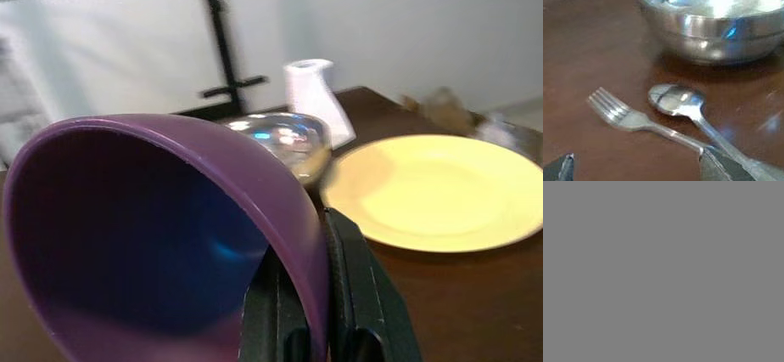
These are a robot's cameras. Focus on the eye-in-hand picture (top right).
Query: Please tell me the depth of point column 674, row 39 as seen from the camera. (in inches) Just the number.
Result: 14.1
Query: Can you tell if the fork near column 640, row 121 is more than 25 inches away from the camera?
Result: no
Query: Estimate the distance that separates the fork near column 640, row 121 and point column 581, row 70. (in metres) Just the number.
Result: 0.115
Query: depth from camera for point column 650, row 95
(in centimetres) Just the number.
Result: 35.1
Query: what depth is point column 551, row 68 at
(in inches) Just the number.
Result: 16.2
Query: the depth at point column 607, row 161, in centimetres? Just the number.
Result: 29.1
